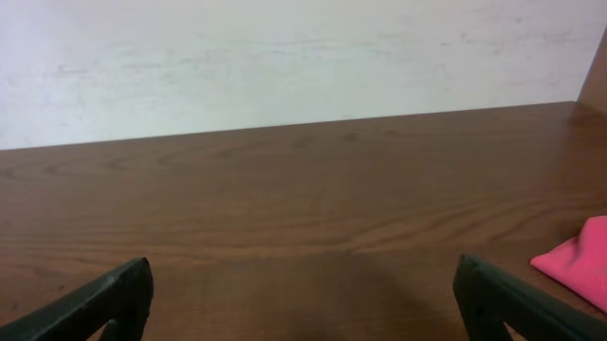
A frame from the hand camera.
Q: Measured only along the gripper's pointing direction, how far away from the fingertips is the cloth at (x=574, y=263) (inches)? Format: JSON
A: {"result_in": 5.3}
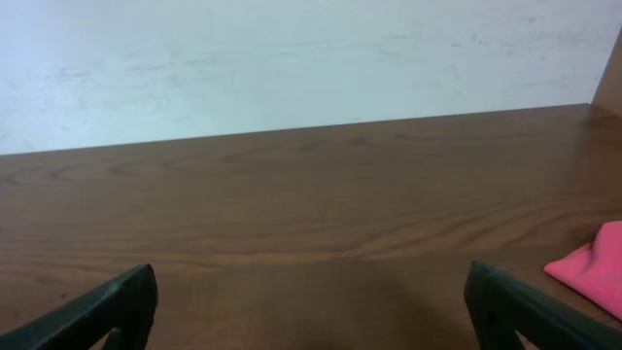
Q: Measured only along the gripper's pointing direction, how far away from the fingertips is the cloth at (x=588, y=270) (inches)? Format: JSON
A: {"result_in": 5.3}
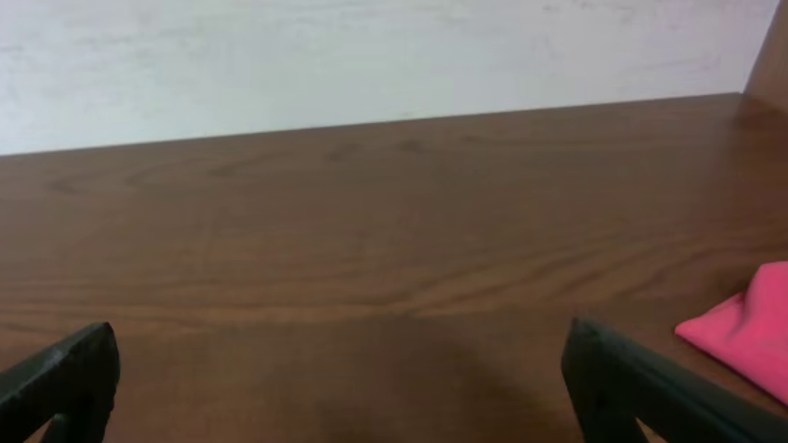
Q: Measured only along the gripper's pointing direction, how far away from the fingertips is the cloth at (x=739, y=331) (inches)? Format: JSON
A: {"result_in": 5.3}
